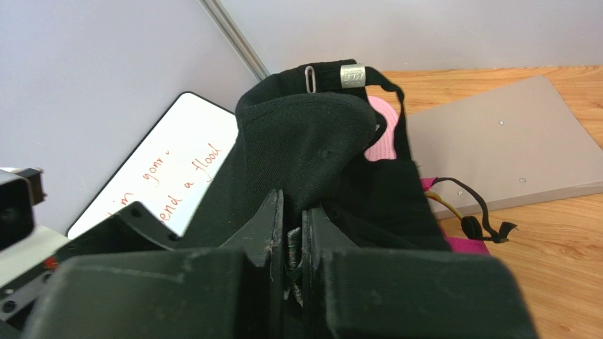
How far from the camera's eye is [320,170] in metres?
0.128

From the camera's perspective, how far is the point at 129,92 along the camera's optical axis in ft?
2.148

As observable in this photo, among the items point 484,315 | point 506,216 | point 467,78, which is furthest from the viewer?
point 467,78

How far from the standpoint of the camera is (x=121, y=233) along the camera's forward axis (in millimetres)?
209

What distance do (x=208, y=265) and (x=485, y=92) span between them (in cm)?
67.6

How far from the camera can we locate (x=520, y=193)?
0.451 meters

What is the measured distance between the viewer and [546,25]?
495mm

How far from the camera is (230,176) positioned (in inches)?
6.54

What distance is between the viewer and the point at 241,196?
0.488ft

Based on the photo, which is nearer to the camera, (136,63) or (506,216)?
(506,216)

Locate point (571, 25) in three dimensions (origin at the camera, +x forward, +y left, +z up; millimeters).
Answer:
(480, -436, 228)

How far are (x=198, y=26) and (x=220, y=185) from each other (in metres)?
0.720

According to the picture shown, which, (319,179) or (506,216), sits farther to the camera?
(506,216)

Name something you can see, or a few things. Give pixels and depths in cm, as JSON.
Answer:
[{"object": "flat grey board", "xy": [496, 141], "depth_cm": 51.5}]

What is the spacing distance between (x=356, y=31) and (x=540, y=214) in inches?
19.22

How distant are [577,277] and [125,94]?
83.5 centimetres

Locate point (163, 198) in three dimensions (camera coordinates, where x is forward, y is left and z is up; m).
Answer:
(0.645, 0.285, -0.065)

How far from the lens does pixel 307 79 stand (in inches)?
7.52
